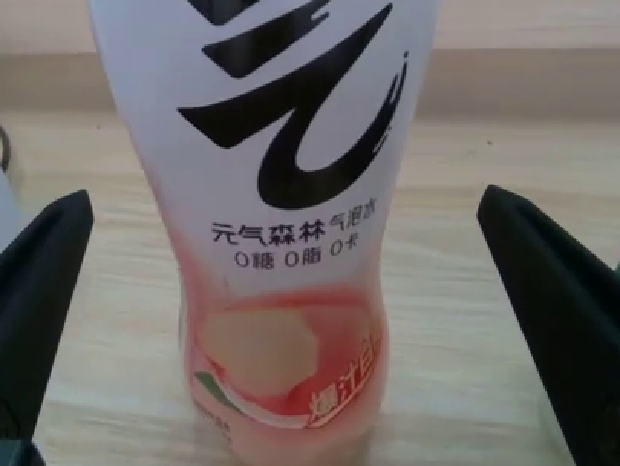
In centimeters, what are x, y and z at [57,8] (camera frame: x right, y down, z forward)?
(-25.2, -22.4, 46.8)

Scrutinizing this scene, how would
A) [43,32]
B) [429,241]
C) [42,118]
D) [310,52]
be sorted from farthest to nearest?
[43,32] > [42,118] > [429,241] > [310,52]

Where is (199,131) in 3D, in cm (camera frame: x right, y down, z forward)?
(-1.9, -1.7, 8.2)

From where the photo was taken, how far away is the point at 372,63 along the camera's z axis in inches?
3.16

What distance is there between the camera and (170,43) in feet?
0.237

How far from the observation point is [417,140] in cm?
32.5

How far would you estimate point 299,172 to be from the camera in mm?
87

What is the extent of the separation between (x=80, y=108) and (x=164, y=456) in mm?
314

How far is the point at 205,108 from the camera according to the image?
0.079 metres

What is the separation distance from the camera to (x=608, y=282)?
0.094m

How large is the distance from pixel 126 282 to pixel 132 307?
17 mm

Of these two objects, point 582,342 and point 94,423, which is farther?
point 94,423

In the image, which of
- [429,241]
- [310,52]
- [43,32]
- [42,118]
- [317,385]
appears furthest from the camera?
[43,32]

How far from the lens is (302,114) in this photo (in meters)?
0.081

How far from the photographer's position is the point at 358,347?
132mm

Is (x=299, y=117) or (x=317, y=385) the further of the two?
(x=317, y=385)

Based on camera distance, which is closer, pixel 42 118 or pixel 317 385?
pixel 317 385

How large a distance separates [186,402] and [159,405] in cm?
1.0

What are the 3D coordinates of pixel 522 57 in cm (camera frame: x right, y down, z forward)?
(16.4, -13.8, 41.0)

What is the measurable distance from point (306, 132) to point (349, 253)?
0.033m

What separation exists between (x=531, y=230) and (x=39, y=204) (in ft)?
0.908

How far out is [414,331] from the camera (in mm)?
212
